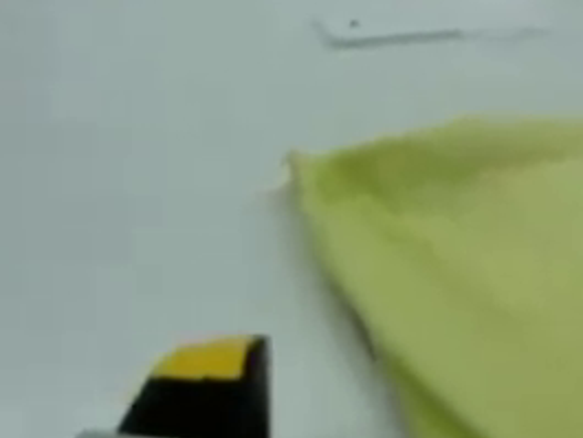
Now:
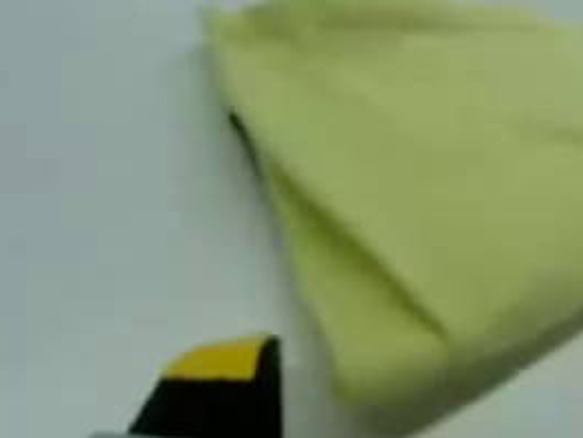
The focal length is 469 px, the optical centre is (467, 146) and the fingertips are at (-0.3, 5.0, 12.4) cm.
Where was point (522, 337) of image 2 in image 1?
out of view
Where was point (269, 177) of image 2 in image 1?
[382, 363]
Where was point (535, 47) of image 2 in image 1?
out of view
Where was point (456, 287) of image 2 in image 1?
out of view
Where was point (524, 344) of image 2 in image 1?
out of view
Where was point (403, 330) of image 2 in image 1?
out of view
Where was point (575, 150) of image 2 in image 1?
out of view
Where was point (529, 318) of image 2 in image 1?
out of view
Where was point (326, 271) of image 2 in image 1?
out of view
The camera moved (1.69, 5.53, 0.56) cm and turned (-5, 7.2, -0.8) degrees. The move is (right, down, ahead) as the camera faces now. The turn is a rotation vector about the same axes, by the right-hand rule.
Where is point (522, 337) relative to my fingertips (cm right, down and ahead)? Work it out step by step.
In image 1: out of view, so can't triangulate
Estimated depth ≈ 15.2 cm
Right of the camera ≈ 1.9 cm
Down from the camera ≈ 6.6 cm
From the fingertips = (right, down, depth) - fingertips = (1.9, 6.6, 15.2) - (-0.3, 5.0, 12.4) = (2.2, 1.6, 2.8) cm
Is that point where the fingertips would close? no
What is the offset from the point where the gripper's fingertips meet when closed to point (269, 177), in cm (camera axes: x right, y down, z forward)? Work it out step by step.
In image 1: (382, 363)
Lens distortion: too large to triangulate
Estimated depth ≈ 15.7 cm
Right of the camera ≈ -7.1 cm
Down from the camera ≈ 1.1 cm
From the fingertips = (right, down, depth) - fingertips = (-7.1, 1.1, 15.7) - (-0.3, 5.0, 12.4) = (-6.8, -3.9, 3.3) cm
Is that point where the fingertips would close? no
